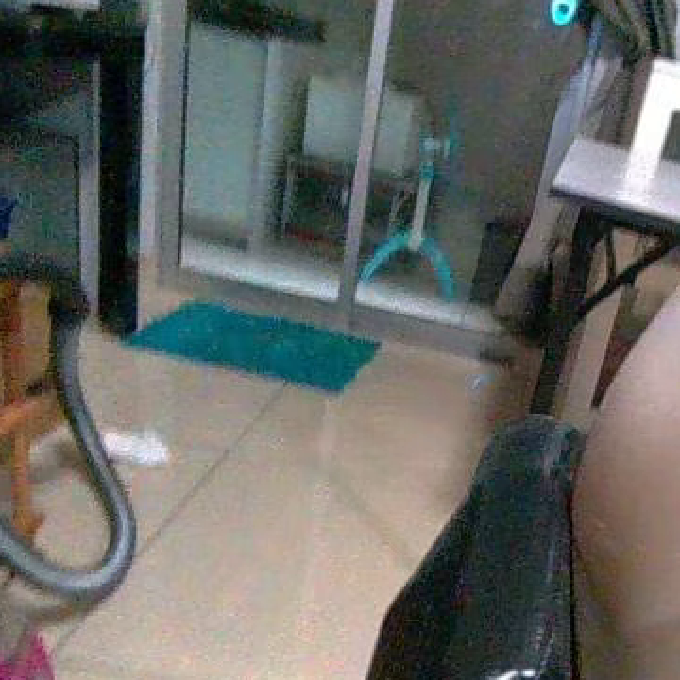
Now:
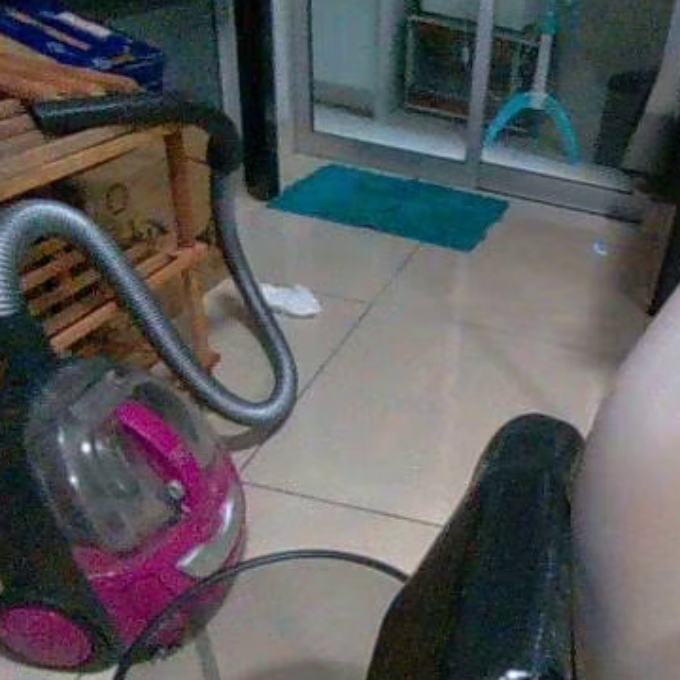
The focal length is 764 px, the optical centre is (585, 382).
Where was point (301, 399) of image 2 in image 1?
[137, 562]
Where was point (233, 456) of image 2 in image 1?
[45, 635]
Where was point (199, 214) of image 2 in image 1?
[34, 367]
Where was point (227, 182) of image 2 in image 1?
[70, 336]
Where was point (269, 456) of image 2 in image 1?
[90, 631]
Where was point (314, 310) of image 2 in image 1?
[163, 458]
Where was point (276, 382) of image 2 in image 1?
[110, 543]
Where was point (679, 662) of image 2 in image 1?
moved
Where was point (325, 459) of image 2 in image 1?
[160, 631]
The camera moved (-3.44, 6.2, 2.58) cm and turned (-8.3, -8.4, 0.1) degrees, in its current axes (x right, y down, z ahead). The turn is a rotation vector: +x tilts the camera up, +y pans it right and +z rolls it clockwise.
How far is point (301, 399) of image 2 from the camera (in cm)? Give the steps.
In image 1: (137, 562)
Lens distortion: small
With the camera's turn undone = (137, 562) rotated by (8.3, 8.4, -0.1) degrees = (285, 440)
Parallax in y = 440 − 399 = 41 px
Pixels from centre = 440 − 382 = 58 px
Depth = (focal length × move down − pixels from centre × move ahead) ÷ parallax = (764 × 6.2 − 58 × 2.58) ÷ 41 = (4736.8 − 149.64) ÷ 41 = 4587.16 ÷ 41 = 111.9 cm
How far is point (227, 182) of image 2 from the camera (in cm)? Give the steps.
In image 1: (70, 336)
Lens distortion: small
With the camera's turn undone = (70, 336) rotated by (8.3, 8.4, -0.1) degrees = (212, 232)
Parallax in y = 232 − 182 = 50 px
Pixels from centre = 232 − 382 = -150 px
Depth = (focal length × move down − pixels from centre × move ahead) ÷ parallax = (764 × 6.2 − (-150) × 2.58) ÷ 50 = (4736.8 − (-387)) ÷ 50 = 5123.8 ÷ 50 = 102.5 cm
